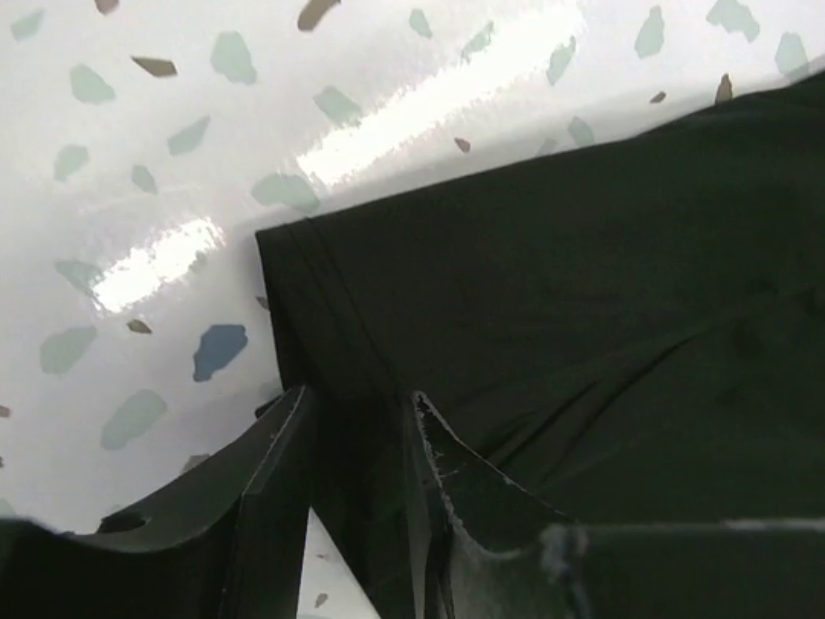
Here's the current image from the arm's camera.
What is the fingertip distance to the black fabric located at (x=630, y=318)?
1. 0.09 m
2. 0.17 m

1.

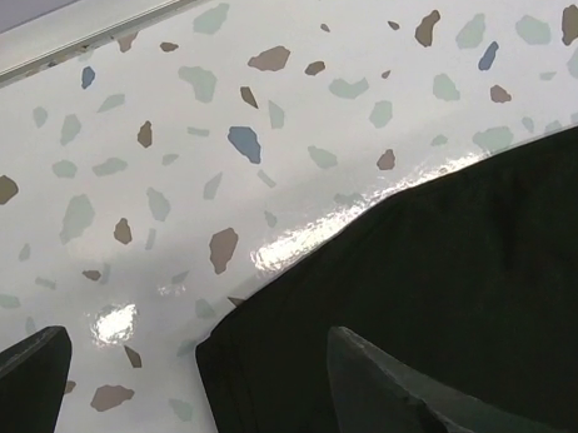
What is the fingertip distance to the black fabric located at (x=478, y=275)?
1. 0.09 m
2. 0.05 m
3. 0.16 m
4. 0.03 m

3.

